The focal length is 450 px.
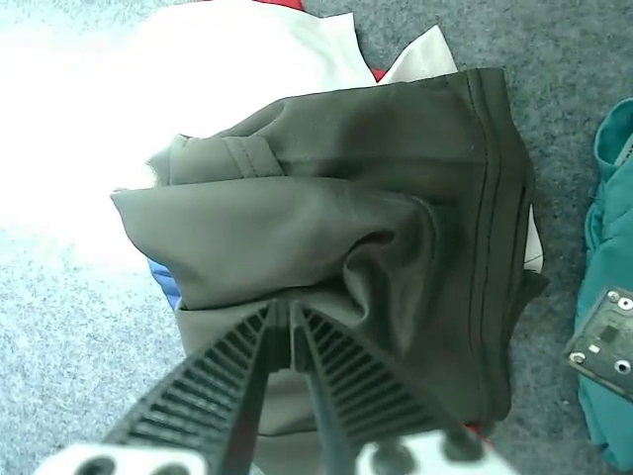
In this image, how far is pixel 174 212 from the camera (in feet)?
0.63

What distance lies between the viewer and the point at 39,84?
327 millimetres

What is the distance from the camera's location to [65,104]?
32.3 cm

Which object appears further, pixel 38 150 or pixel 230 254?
pixel 38 150

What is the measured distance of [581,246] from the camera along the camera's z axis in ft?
0.85

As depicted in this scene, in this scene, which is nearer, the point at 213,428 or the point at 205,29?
the point at 213,428

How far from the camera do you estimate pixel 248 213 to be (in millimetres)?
192

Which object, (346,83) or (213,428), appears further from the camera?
(346,83)

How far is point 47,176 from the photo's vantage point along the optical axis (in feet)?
1.06

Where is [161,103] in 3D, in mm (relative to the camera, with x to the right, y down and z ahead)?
(-106, -93, 310)

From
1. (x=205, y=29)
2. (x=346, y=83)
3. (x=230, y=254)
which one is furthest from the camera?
(x=205, y=29)

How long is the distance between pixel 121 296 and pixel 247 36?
0.19m

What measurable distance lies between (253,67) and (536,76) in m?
0.17

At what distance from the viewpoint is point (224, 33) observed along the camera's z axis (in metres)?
0.27

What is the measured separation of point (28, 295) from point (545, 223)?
1.153ft

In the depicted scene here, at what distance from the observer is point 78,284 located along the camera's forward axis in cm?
31.6

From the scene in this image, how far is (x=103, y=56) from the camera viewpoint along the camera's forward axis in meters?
0.32

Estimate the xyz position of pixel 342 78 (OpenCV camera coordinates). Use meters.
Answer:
(0.016, -0.089, 0.250)

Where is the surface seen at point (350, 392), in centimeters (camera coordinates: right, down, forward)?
(0.7, 3.0, 8.8)

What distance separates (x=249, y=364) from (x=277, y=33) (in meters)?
0.22

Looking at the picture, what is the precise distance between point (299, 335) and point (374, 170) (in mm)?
124

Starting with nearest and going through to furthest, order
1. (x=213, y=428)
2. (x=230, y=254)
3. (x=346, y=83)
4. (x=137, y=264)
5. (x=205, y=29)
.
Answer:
1. (x=213, y=428)
2. (x=230, y=254)
3. (x=346, y=83)
4. (x=205, y=29)
5. (x=137, y=264)

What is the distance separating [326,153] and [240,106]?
0.12 meters
